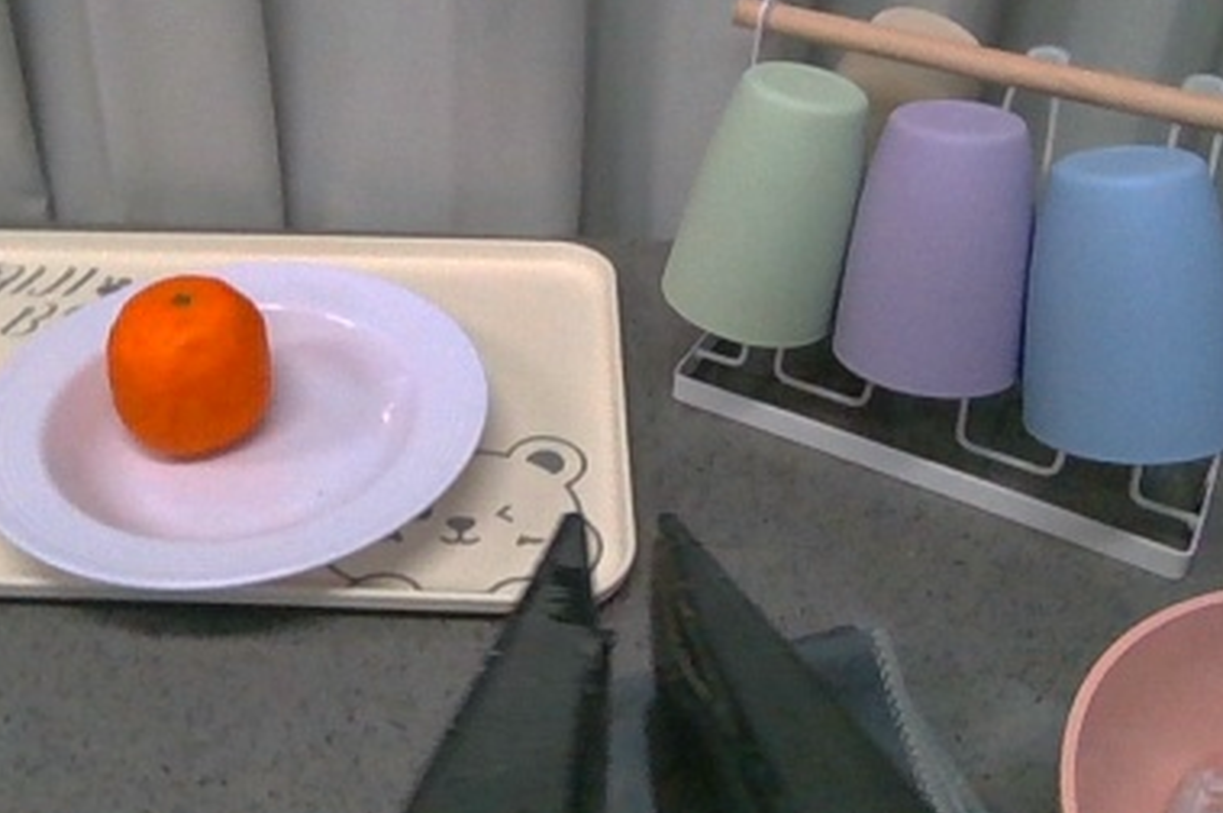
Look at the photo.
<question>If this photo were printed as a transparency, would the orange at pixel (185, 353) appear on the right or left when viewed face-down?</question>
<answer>Right.</answer>
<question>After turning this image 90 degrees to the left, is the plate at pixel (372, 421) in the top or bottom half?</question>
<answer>Bottom.</answer>
